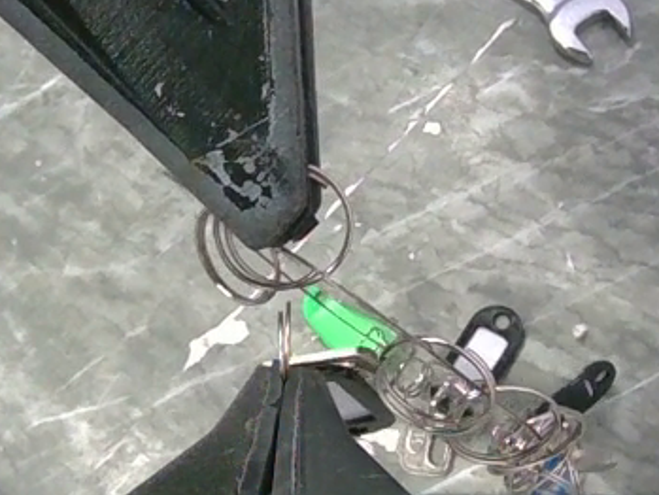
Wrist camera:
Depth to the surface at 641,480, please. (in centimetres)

roughly 28.8 cm

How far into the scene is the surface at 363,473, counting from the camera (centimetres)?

roughly 9.1 cm

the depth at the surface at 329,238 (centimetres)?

roughly 36.2 cm

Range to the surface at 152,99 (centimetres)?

roughly 13.6 cm

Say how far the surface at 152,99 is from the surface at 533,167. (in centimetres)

roughly 23.8 cm

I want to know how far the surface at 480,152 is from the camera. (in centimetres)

roughly 35.5 cm

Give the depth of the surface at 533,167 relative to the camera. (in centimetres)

roughly 34.5 cm

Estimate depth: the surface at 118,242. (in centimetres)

roughly 39.6 cm

